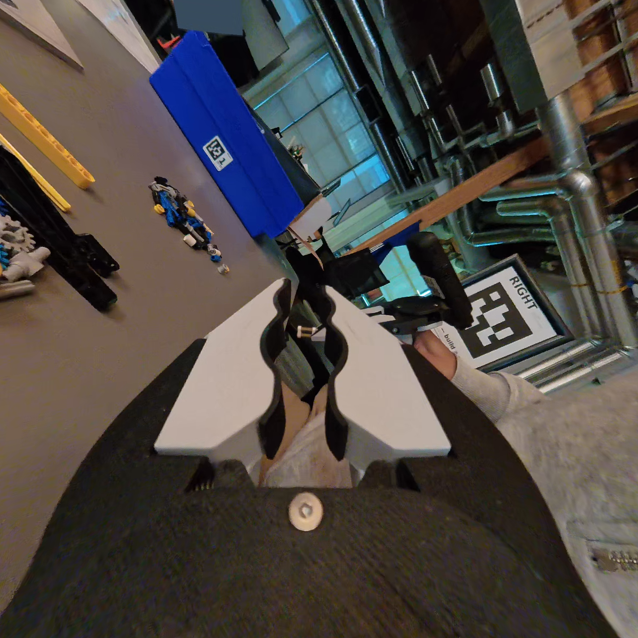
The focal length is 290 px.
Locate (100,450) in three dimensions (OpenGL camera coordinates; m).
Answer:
(-0.047, -0.028, -0.063)

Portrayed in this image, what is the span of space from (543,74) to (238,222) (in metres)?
2.77

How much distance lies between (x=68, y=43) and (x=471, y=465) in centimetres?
41.2

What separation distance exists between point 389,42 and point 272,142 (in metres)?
4.90

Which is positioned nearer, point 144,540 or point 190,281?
point 144,540

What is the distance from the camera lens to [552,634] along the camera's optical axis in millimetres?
40

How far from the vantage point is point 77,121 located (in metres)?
0.20

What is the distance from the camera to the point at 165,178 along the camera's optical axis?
267 millimetres

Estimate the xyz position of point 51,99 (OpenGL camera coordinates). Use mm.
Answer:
(-175, 144, -182)

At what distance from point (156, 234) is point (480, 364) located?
0.78 meters

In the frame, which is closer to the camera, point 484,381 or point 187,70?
point 484,381

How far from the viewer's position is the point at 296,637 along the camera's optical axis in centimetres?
3.9

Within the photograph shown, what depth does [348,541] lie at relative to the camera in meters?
0.05

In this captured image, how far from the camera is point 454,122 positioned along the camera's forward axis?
12.456ft

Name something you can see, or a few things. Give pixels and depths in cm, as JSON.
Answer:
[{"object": "long yellow beam", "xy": [27, 120], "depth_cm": 14.3}, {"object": "blue bin", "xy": [222, 143], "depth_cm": 43.2}, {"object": "grey gear", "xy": [5, 229], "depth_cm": 10.7}]

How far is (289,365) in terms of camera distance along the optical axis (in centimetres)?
37.4

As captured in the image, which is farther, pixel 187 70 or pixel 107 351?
pixel 187 70

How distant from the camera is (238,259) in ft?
1.19
